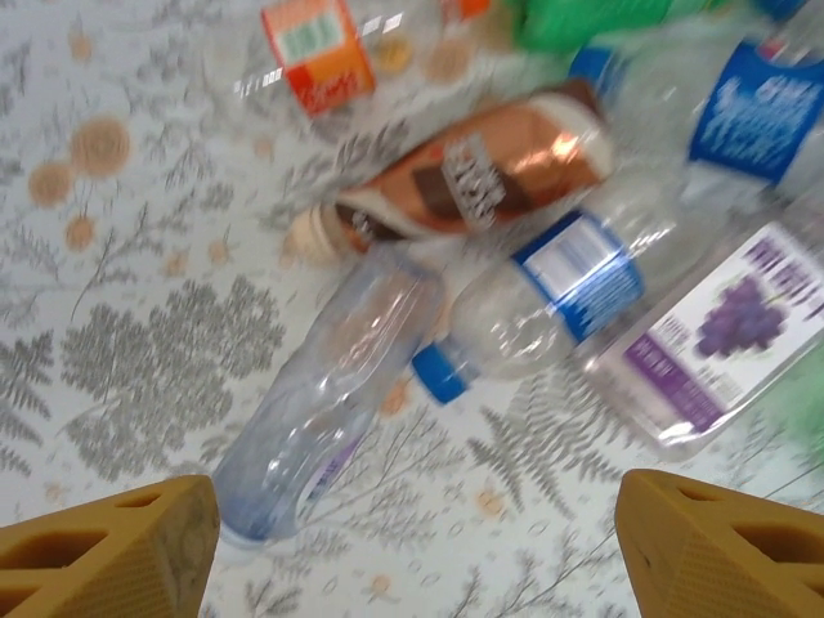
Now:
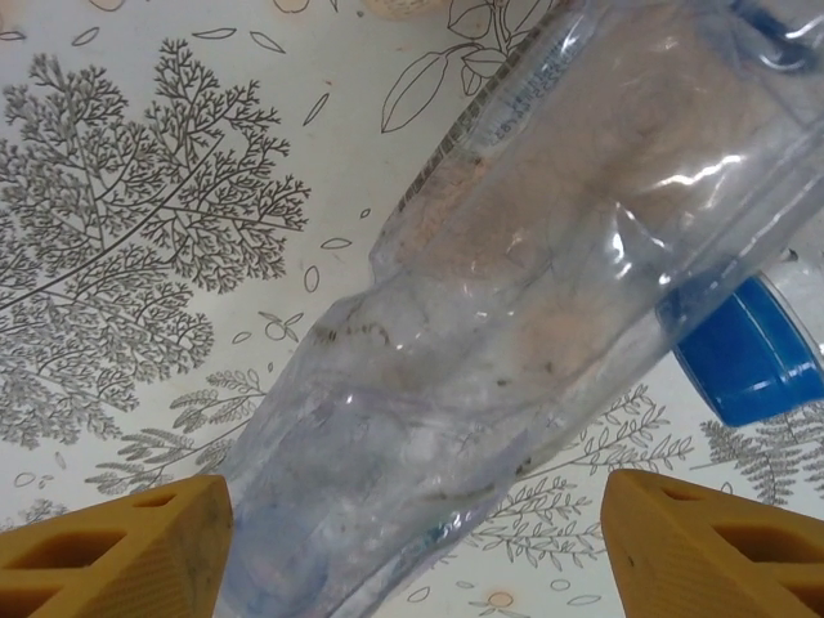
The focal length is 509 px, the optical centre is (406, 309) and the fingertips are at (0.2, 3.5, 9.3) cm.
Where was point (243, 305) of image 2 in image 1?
[249, 385]
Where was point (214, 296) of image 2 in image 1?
[236, 381]
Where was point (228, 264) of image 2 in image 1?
[246, 364]
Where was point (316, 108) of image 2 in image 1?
[290, 299]
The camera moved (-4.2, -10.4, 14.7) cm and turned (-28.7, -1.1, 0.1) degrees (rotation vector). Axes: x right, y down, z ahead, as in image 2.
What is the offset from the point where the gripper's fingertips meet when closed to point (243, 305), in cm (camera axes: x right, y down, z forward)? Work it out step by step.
Same point in image 1: (249, 385)
Lens distortion: small
Corrected for the turn = (249, 385) rotated by (28.7, 1.1, -0.1) degrees = (252, 122)
Disparity in y = 122 − 305 = -183 px
Pixels from centre = 122 − 309 = -187 px
Depth = (focal length × move down − pixels from centre × move ahead) / disparity = (509 × (-10.4) − (-187) × 14.7) / (-183) = (-5293.6 − (-2748.9)) / (-183) = -2544.7 / (-183) = 13.9 cm
Right of the camera = (x − centre x) × depth / focal length = (243 − 406) × 13.9 / 509 = -4.5 cm
Down from the camera = (y − centre y) × depth / focal length = (305 − 309) × 13.9 / 509 = -0.1 cm
Offset = (right, down, depth) − fingertips = (-4.5, -0.1, 13.9) − (0.2, 3.5, 9.3) = (-4.7, -3.6, 4.6) cm
Between the fingers? no
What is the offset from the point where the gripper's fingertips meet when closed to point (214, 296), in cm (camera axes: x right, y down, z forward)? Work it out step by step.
Same point in image 1: (236, 381)
Lens distortion: small
Corrected for the turn = (236, 381) rotated by (28.7, 1.1, -0.1) degrees = (237, 118)
Disparity in y = 118 − 296 = -178 px
Pixels from centre = 118 − 309 = -191 px
Depth = (focal length × move down − pixels from centre × move ahead) / disparity = (509 × (-10.4) − (-191) × 14.7) / (-178) = (-5293.6 − (-2807.7)) / (-178) = -2485.9 / (-178) = 14.0 cm
Right of the camera = (x − centre x) × depth / focal length = (214 − 406) × 14.0 / 509 = -5.3 cm
Down from the camera = (y − centre y) × depth / focal length = (296 − 309) × 14.0 / 509 = -0.4 cm
Offset = (right, down, depth) − fingertips = (-5.3, -0.4, 14.0) − (0.2, 3.5, 9.3) = (-5.5, -3.9, 4.7) cm
Between the fingers? no
